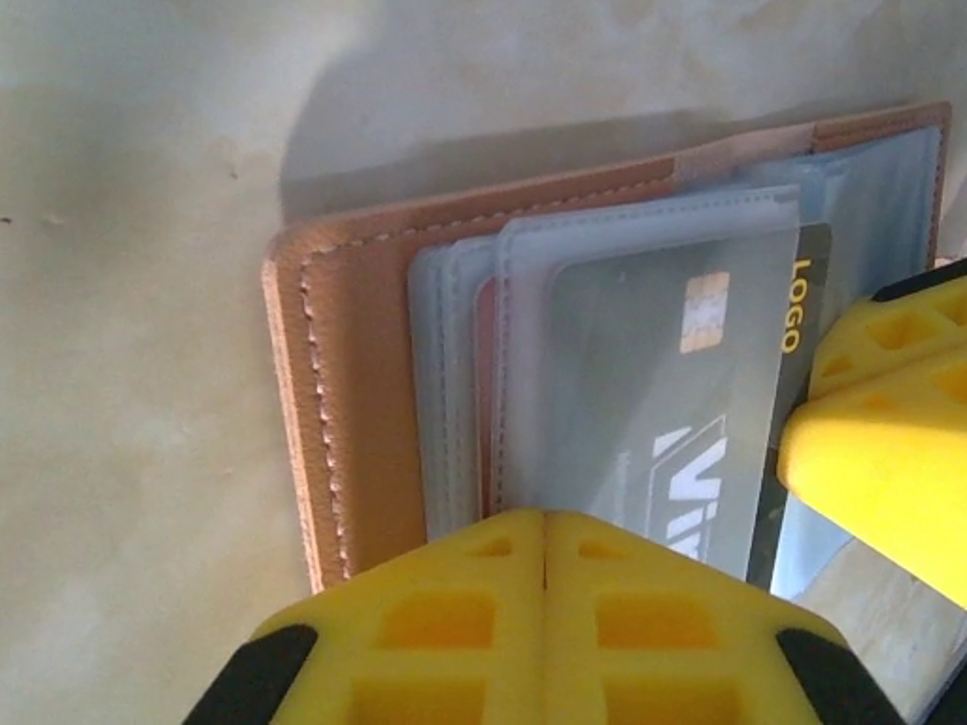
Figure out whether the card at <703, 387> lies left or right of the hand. Easy: right.
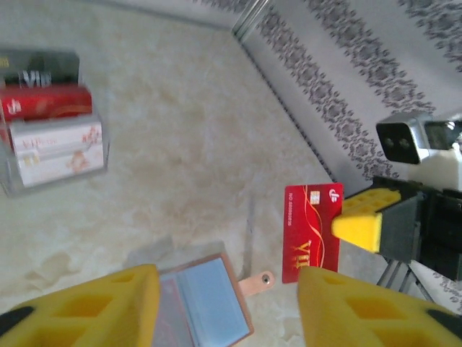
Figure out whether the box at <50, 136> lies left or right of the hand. Easy: left.
